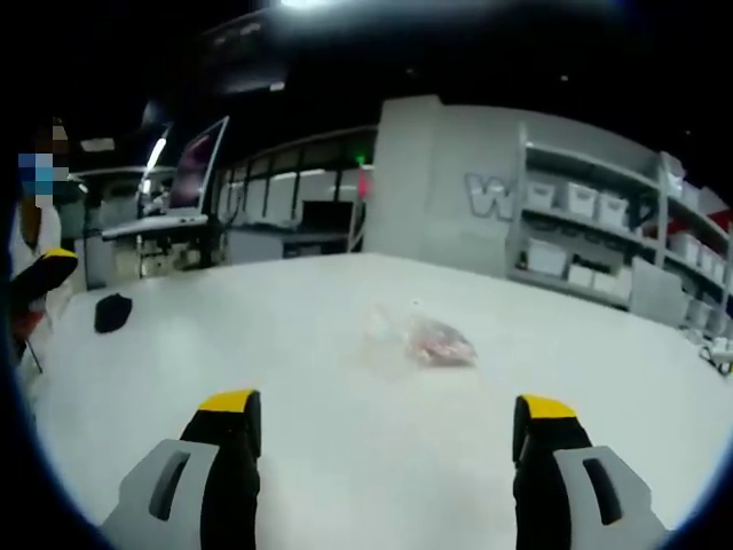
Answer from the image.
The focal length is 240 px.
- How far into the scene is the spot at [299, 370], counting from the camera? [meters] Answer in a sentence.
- In camera coordinates, the spot at [299, 370] has a depth of 0.174 meters.
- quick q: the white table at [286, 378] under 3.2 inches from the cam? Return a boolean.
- false
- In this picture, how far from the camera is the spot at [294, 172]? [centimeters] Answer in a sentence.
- The distance from the camera to the spot at [294, 172] is 299.6 centimeters.
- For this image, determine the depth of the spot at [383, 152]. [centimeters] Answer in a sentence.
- The camera is separated from the spot at [383, 152] by 204.2 centimeters.
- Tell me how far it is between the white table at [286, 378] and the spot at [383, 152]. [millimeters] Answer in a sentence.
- The real-world distance between the white table at [286, 378] and the spot at [383, 152] is approximately 2289 millimeters.
